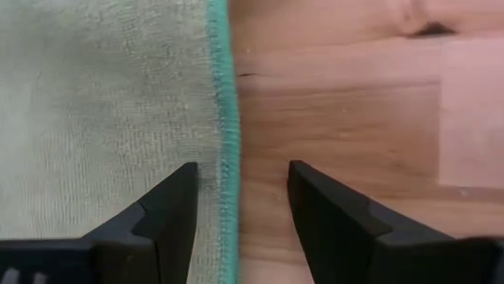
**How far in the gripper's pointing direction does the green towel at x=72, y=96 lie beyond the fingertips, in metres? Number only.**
0.033

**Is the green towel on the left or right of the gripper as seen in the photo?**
left

